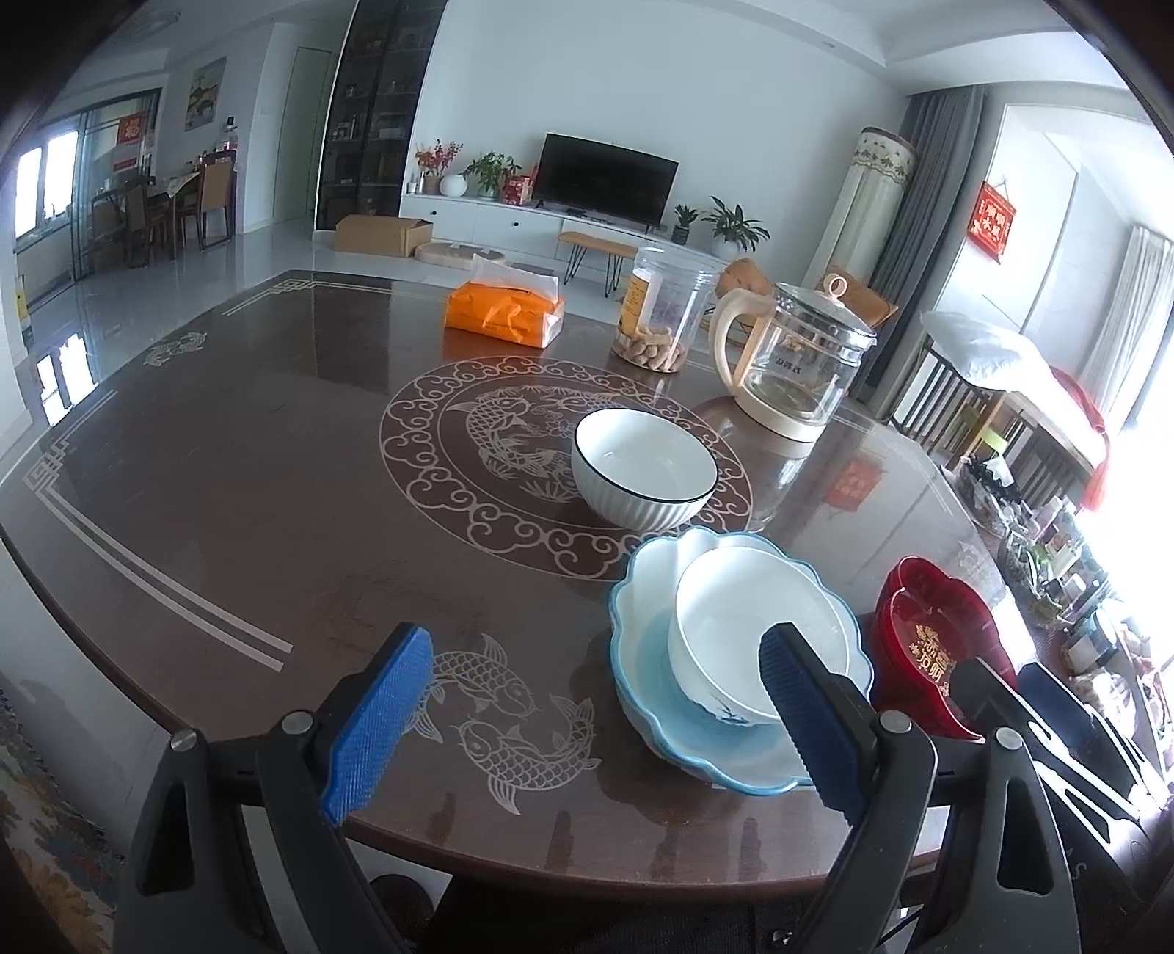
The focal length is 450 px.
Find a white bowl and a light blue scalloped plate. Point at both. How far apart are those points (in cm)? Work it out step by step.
White bowl: pixel (642, 472), depth ~ 36.4 cm
Light blue scalloped plate: pixel (756, 759), depth ~ 21.9 cm
Difference across the image ~ 18.2 cm
Depth difference = 36.4 - 21.9 = 14.5 cm
Straight-line distance = sqrt(difference across the image**2 + depth difference**2) = sqrt(18.2**2 + 14.5**2) = 23.3 cm
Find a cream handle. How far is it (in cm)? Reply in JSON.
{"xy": [735, 303], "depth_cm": 49.7}
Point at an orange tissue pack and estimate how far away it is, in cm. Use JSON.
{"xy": [503, 303], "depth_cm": 52.9}
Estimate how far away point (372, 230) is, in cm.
222.4
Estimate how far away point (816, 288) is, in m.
2.133
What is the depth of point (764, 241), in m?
2.430
